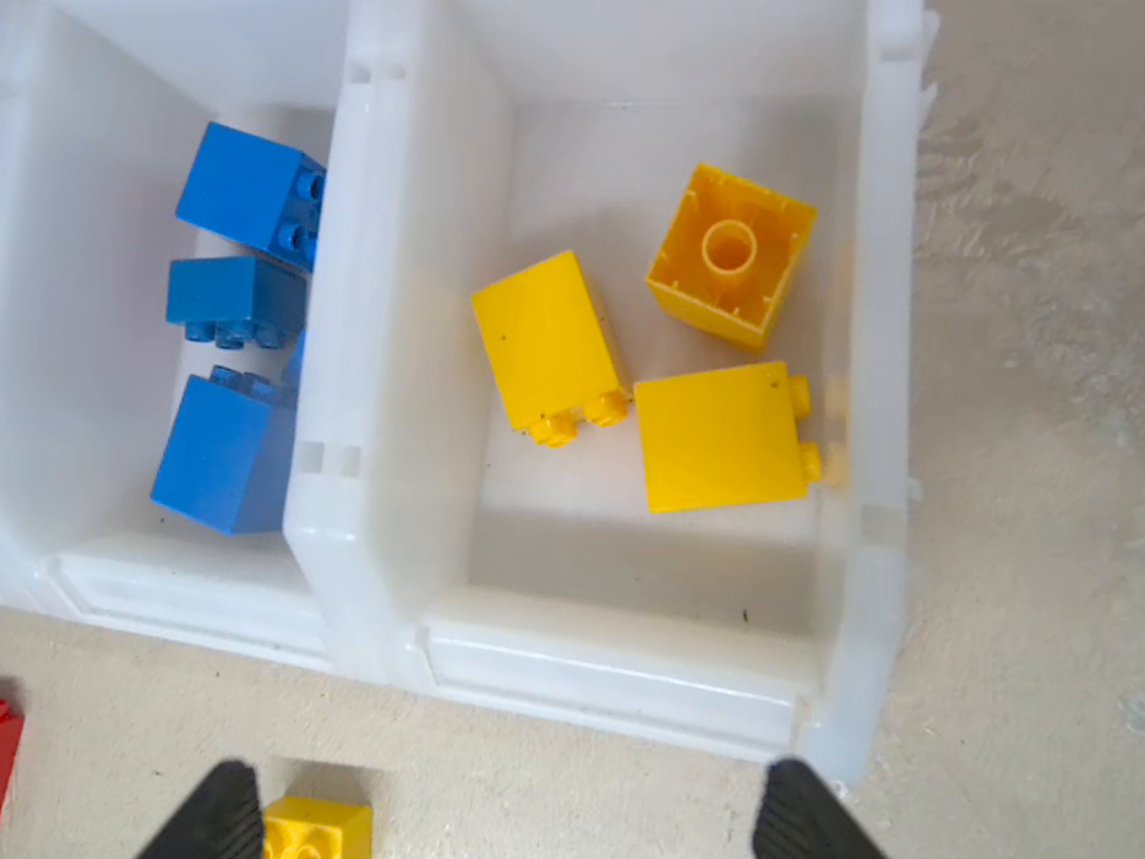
**Question:** Reading this photo right to left, which comes first, the small blue brick @ (257, 188) or the yellow brick @ (723, 442)?
**Answer:** the yellow brick

**Question:** Cropping in from just one edge, from which edge, top or bottom, would the yellow brick @ (723, 442) survive longer than the small blue brick @ (257, 188)?
**Answer:** top

**Question:** Would shifting the small blue brick @ (257, 188) a little to the left in the picture bring it closer to the yellow brick @ (723, 442) there?
**Answer:** no

